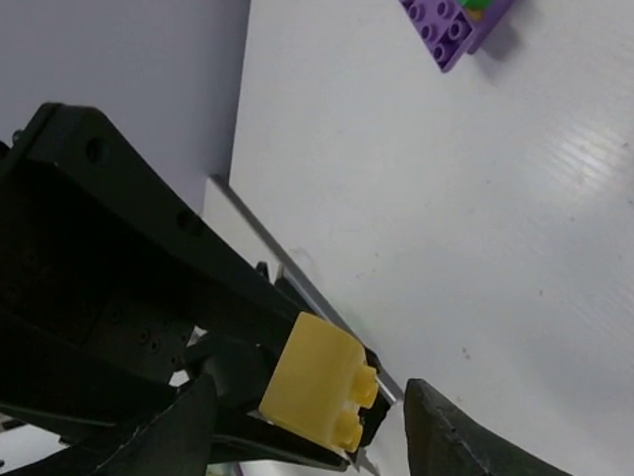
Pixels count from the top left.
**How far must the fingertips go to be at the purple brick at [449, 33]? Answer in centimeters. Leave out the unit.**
24.6

